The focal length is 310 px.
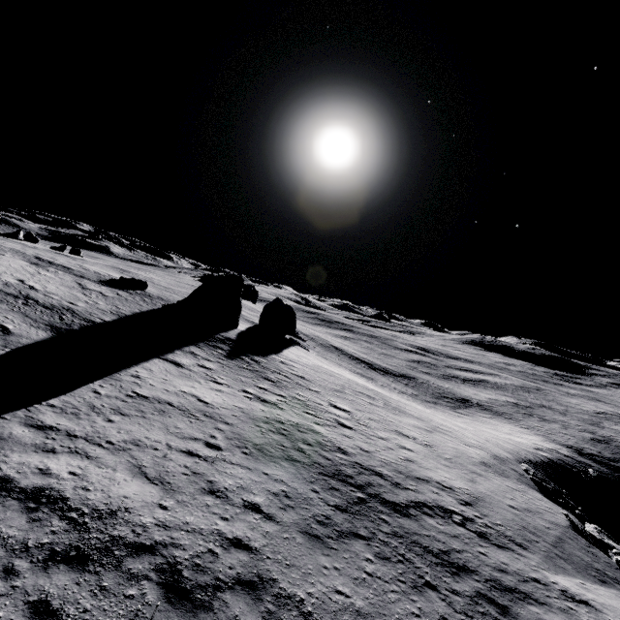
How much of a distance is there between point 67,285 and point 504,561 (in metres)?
35.8

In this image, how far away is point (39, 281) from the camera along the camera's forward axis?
26.2m

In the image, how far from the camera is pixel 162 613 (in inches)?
246

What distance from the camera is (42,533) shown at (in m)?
7.04

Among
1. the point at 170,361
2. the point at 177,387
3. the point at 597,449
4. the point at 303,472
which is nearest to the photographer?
the point at 303,472

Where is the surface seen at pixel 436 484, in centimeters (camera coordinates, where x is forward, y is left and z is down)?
(1505, -614, 849)

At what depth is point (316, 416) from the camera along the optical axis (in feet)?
61.4

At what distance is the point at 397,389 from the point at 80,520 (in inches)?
2386

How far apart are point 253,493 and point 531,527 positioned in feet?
42.6

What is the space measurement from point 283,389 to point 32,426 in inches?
533

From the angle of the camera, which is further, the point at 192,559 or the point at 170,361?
the point at 170,361

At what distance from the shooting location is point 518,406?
77.7 m

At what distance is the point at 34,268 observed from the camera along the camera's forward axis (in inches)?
1162

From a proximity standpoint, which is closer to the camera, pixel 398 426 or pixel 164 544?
pixel 164 544

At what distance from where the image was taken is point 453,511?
43.4ft

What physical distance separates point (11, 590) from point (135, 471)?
4.02 metres

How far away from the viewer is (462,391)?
7938 centimetres

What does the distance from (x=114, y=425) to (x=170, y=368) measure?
7.40m

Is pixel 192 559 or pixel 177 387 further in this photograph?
pixel 177 387

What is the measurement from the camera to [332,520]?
34.1 feet

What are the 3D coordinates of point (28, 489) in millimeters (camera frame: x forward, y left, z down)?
(8070, 7326, 4678)

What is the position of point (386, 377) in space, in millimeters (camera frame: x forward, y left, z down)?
(70625, -17325, 15339)

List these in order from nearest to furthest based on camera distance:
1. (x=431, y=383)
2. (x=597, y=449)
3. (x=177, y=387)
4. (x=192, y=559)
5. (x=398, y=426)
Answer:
1. (x=192, y=559)
2. (x=177, y=387)
3. (x=398, y=426)
4. (x=597, y=449)
5. (x=431, y=383)
